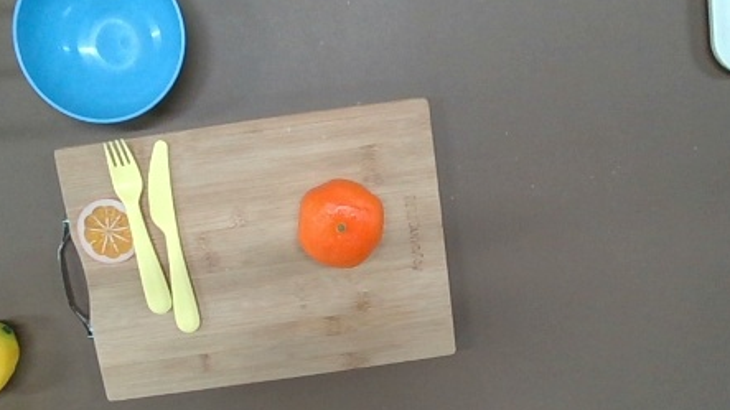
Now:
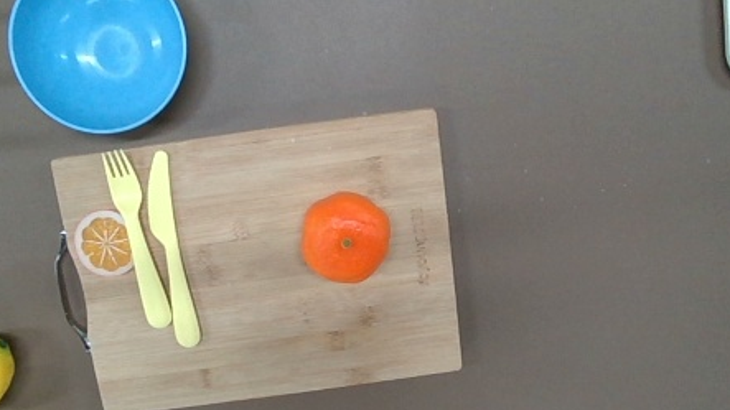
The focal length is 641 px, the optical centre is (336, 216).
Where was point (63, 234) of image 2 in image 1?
[66, 222]
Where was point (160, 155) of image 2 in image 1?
[160, 145]
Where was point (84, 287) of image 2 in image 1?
[87, 274]
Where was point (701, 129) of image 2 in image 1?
[688, 117]
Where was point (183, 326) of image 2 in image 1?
[183, 312]
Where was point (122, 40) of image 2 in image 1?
[123, 33]
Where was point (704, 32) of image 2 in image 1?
[690, 22]
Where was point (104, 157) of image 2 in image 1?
[106, 146]
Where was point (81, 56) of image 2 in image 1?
[83, 49]
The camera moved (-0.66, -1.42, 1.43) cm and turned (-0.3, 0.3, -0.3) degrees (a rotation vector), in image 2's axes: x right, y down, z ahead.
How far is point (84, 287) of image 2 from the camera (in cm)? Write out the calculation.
In image 1: (87, 274)
Lens distortion: small
Corrected for the turn = (87, 274) rotated by (0.3, -0.3, 0.3) degrees = (83, 269)
Parallax in y = 269 - 287 = -18 px
Pixels from centre = 269 - 216 = 53 px
Depth = (focal length * move down - pixels from centre * move ahead) / parallax = (641 * (-1.42) - 53 * 1.43) / (-18) = (-910.22 - 75.79) / (-18) = -986.01 / (-18) = 54.8 cm
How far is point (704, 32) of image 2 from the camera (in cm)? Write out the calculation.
In image 1: (690, 22)
Lens distortion: small
Corrected for the turn = (690, 22) rotated by (0.3, -0.3, 0.3) degrees = (687, 21)
Parallax in x = 687 - 704 = -17 px
Pixels from centre = 687 - 336 = 351 px
Depth = (focal length * move right - pixels from centre * move ahead) / parallax = (641 * (-0.66) - 351 * 1.43) / (-17) = (-423.06 - 501.93) / (-17) = -924.99 / (-17) = 54.4 cm
